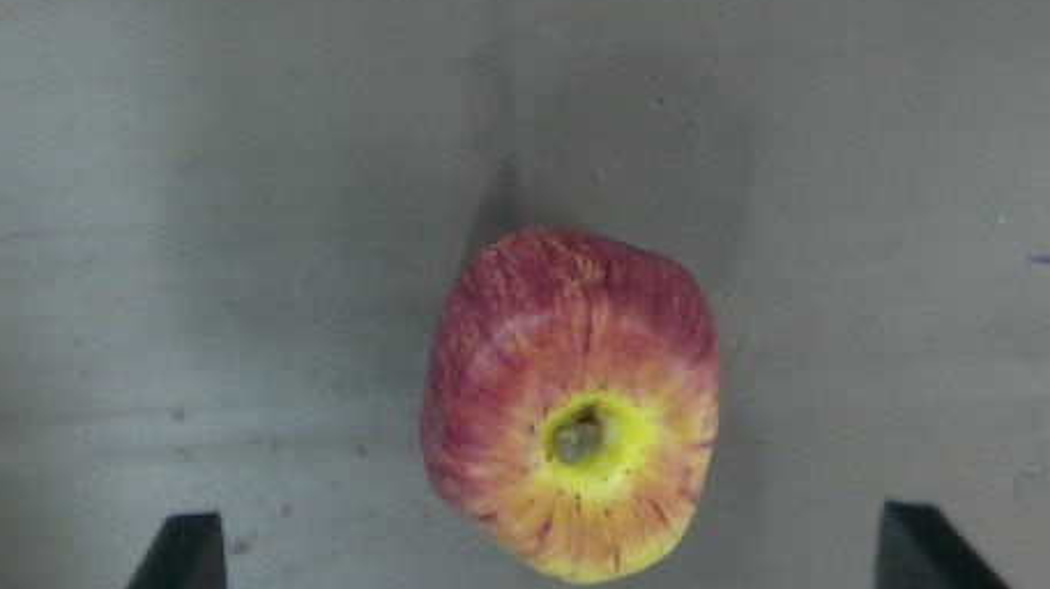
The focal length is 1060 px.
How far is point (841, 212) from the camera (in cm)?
26.2
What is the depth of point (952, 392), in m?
0.27
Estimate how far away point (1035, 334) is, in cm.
26.9
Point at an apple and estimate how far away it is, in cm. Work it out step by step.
Position in the image: (576, 366)
Endpoints: (543, 572), (599, 239)
Size in the image = sqrt((599 - 543)**2 + (572 - 239)**2) = 338 px
Actual size ~ 6.7 cm
Distance = focal length * actual size / size in the image = 1060 * 6.7 / 338 = 21.0 cm
